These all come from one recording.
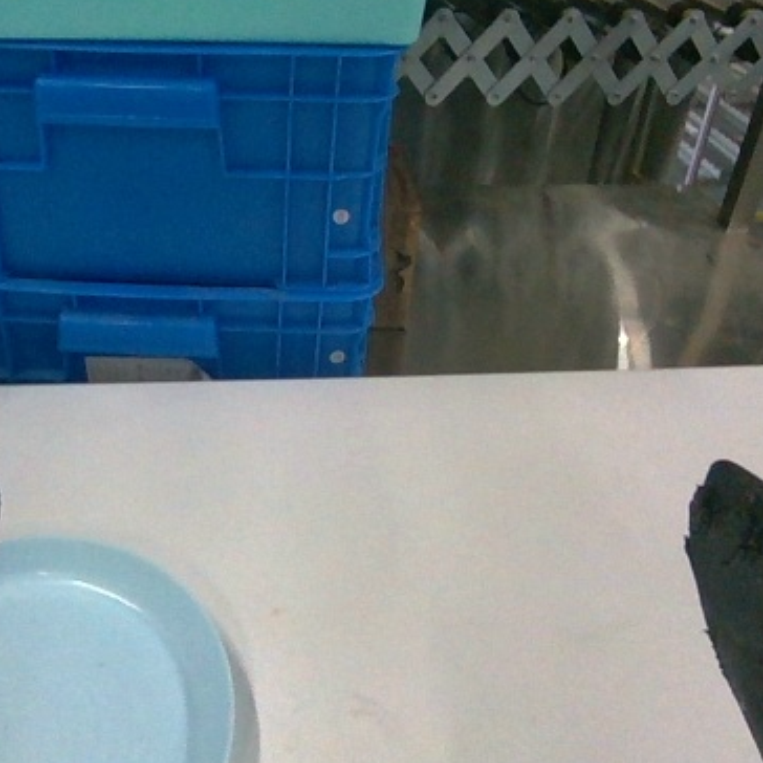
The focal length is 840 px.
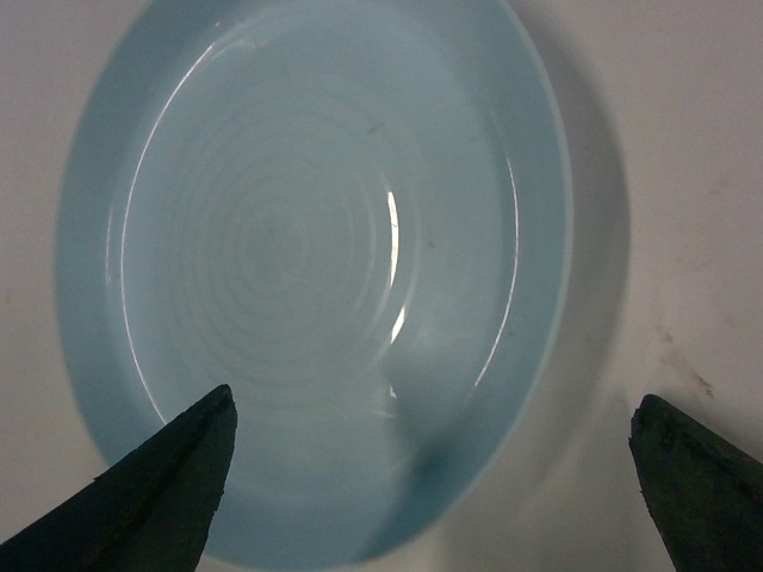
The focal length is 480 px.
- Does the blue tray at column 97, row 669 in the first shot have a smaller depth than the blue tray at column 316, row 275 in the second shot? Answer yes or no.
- no
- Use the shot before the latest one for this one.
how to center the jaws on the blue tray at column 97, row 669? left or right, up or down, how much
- left: 8.5 centimeters; down: 25.4 centimeters
